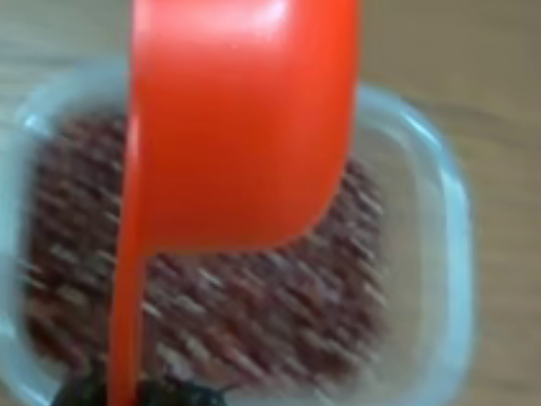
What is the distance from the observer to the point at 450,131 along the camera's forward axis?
38.5cm

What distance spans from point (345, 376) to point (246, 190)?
21.0 cm

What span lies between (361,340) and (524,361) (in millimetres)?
105

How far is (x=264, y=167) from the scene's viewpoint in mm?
107

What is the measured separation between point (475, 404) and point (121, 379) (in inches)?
12.30

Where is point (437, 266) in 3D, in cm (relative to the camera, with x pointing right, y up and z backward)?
(5.6, -2.1, -29.8)

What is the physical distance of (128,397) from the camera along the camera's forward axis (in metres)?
0.09

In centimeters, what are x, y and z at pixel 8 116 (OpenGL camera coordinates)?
(-10.1, 3.3, -30.9)

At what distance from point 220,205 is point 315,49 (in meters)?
0.02

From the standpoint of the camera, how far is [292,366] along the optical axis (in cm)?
30.8

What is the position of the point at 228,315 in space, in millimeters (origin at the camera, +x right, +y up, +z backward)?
(-16, -40, -305)

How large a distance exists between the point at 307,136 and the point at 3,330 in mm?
156

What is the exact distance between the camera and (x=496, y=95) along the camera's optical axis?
0.40m

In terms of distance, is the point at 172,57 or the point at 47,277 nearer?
the point at 172,57

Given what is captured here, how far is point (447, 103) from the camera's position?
386mm

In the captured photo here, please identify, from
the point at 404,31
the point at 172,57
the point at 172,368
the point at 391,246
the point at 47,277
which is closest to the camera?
the point at 172,57

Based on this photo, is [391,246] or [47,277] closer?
[47,277]

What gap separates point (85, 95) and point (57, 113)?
11 mm

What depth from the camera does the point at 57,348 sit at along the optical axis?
266 mm

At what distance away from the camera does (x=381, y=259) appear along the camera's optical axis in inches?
12.73

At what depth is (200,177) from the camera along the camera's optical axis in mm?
107

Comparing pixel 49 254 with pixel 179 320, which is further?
pixel 179 320

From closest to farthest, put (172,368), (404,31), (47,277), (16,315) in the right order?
(16,315) < (47,277) < (172,368) < (404,31)
